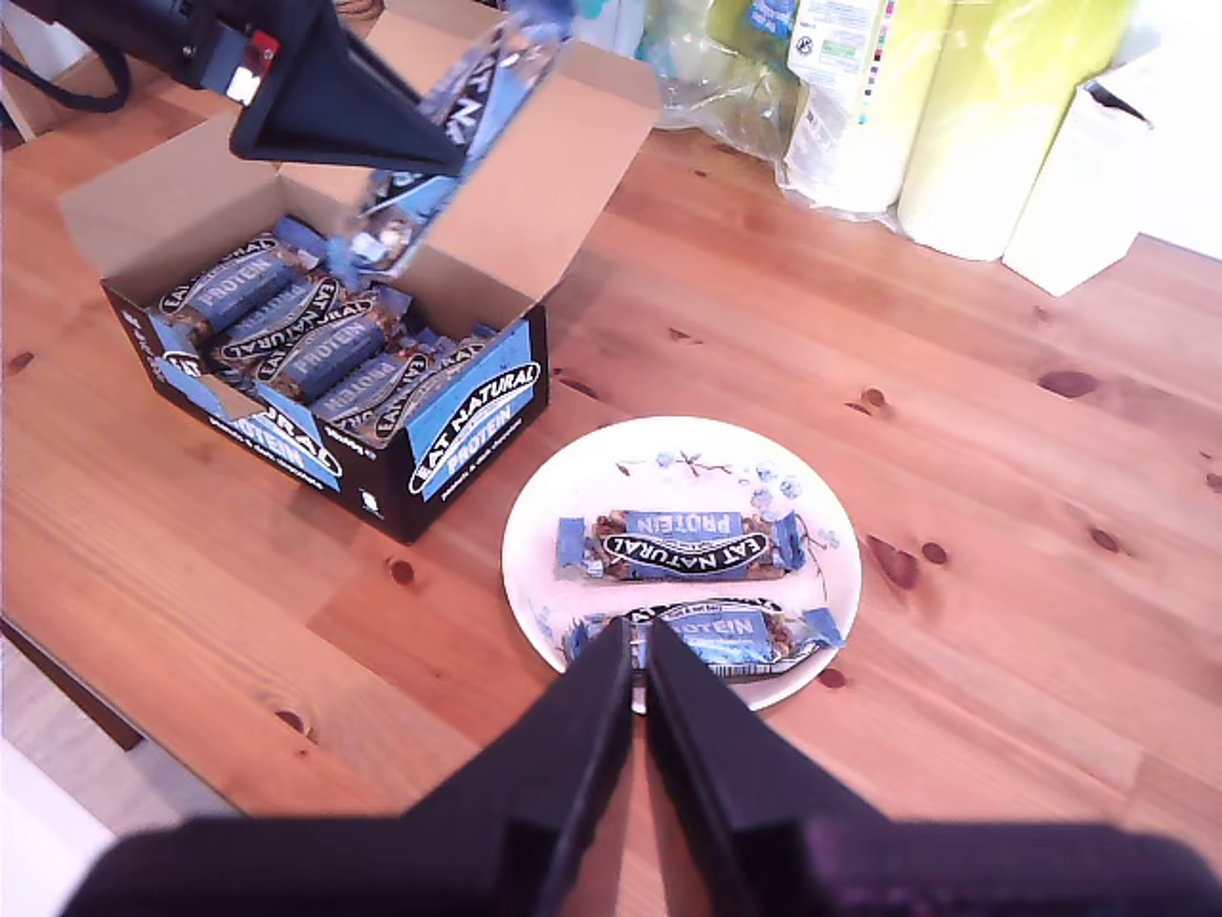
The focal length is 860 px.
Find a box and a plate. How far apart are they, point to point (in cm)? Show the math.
Box: at (1079, 224), depth ≈ 64.2 cm
Plate: at (652, 463), depth ≈ 53.5 cm
Gap in the image plane ≈ 36.5 cm
Depth gap = 64.2 - 53.5 = 10.7 cm
Straight-line distance = √(gap in the image plane² + depth gap²) = √(36.5² + 10.7²) = 38.0 cm
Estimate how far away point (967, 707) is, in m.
0.455
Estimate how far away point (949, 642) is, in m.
0.479
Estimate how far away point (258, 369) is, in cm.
54.7
